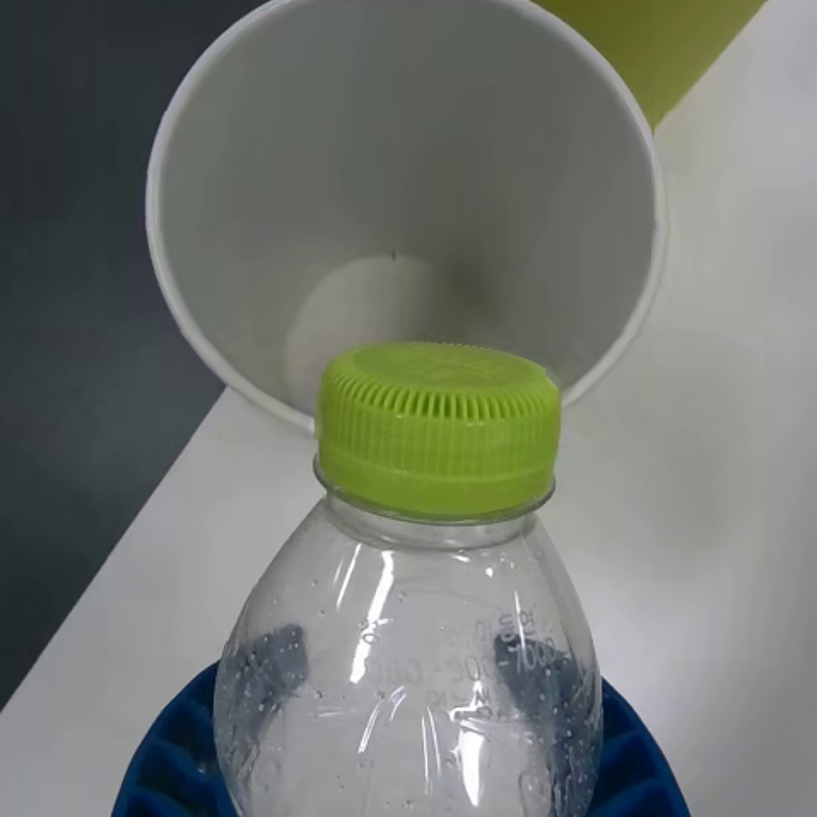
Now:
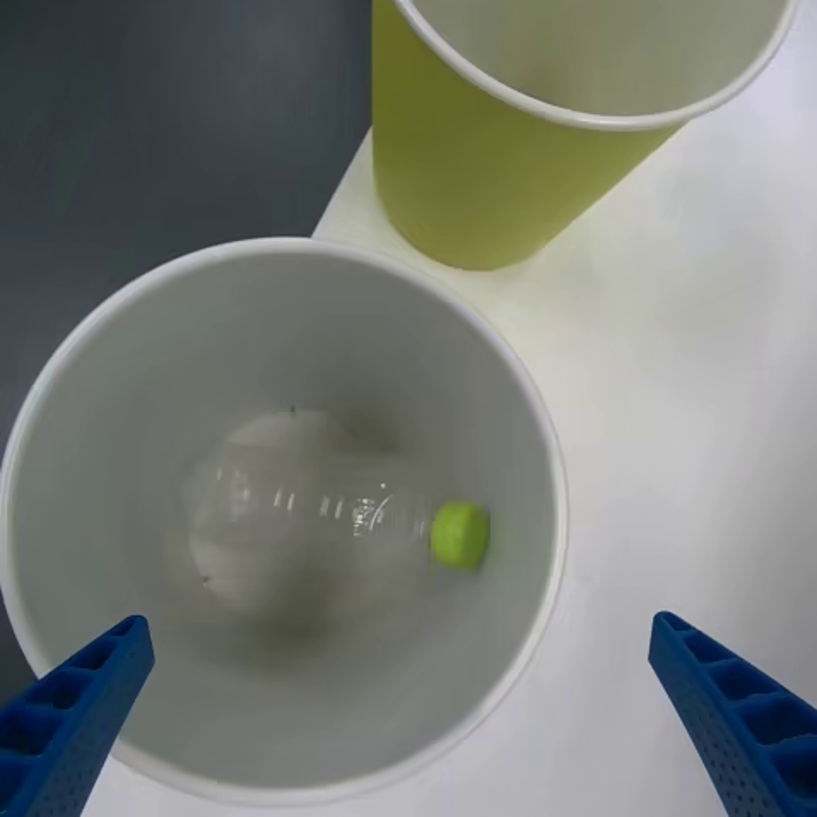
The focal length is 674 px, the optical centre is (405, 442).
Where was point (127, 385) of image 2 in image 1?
[263, 124]
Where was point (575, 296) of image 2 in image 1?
[677, 181]
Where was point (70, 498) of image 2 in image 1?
[205, 203]
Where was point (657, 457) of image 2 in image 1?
[748, 342]
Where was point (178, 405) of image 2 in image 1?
[297, 195]
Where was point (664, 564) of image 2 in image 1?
[747, 447]
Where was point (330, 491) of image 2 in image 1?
[421, 334]
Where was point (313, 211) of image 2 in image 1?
hidden
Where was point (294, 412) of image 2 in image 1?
[395, 258]
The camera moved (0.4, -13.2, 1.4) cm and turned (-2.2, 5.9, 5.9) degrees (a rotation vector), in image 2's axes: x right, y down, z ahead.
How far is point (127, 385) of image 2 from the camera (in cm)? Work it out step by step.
Same point in image 1: (263, 124)
Lens distortion: small
Without the rotation = (263, 124) rotated by (2.2, -5.9, -5.9) degrees = (150, 102)
Disparity in y = 102 - 385 = -283 px
Pixels from centre = 102 - 442 = -340 px
Depth = (focal length * move down - pixels from centre * move ahead) / disparity = (674 * (-13.2) - (-340) * 1.4) / (-283) = (-8896.8 - (-476)) / (-283) = -8420.8 / (-283) = 29.8 cm
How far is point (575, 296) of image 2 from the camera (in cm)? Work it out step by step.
Same point in image 1: (677, 181)
Lens distortion: small
Without the rotation = (677, 181) rotated by (2.2, -5.9, -5.9) degrees = (574, 137)
Disparity in y = 137 - 296 = -159 px
Pixels from centre = 137 - 442 = -305 px
Depth = (focal length * move down - pixels from centre * move ahead) / disparity = (674 * (-13.2) - (-305) * 1.4) / (-159) = (-8896.8 - (-427)) / (-159) = -8469.8 / (-159) = 53.3 cm
